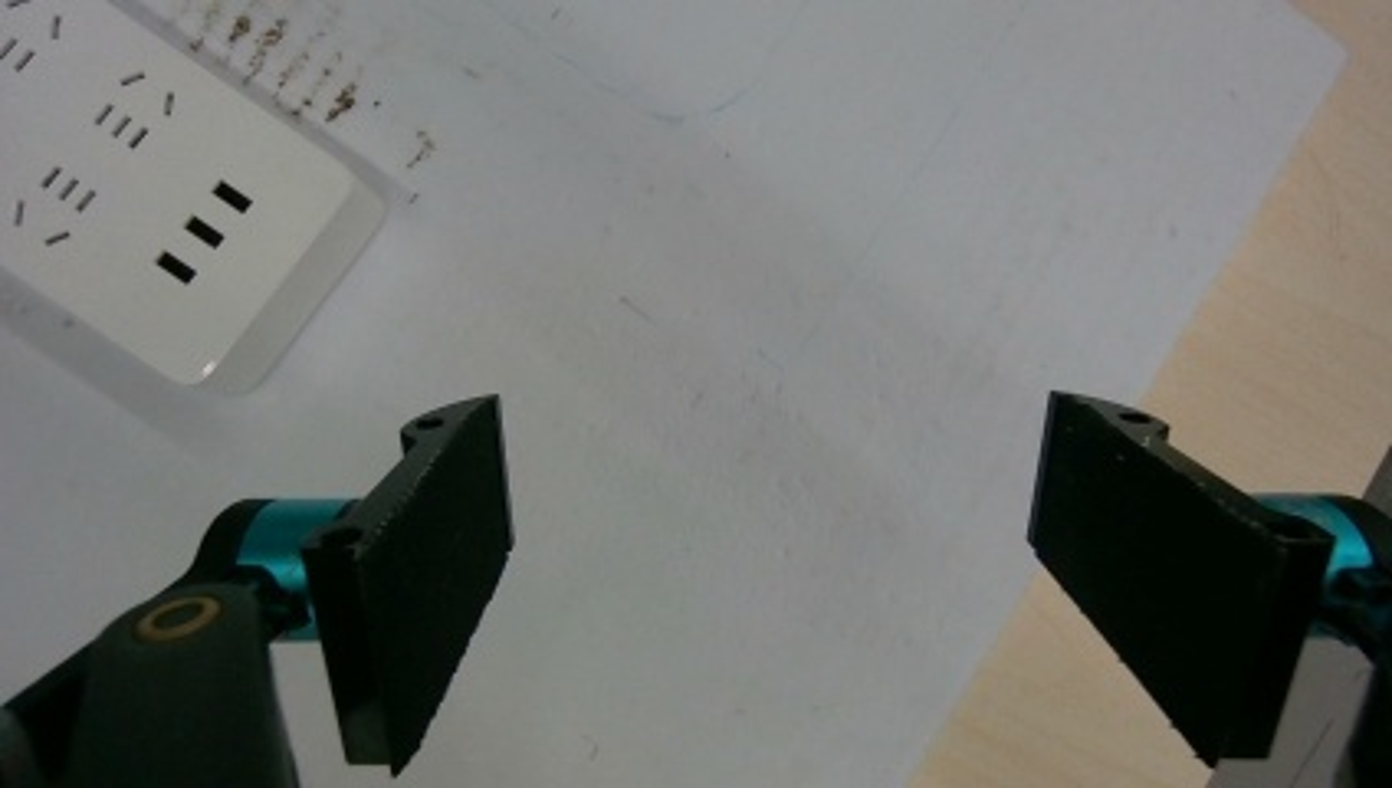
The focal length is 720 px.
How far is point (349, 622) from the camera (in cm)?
6.6
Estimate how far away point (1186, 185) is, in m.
0.290
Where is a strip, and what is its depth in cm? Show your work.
Position in the image: (149, 182)
Opposite edges: (63, 311), (216, 74)
Size in pixels = √((216 − 63)² + (311 − 74)²) = 282 px
Real size ≈ 8.8 cm
Distance from the camera = focal length × real size ÷ size in pixels = 720 × 8.8 ÷ 282 = 22.5 cm
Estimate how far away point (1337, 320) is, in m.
0.298
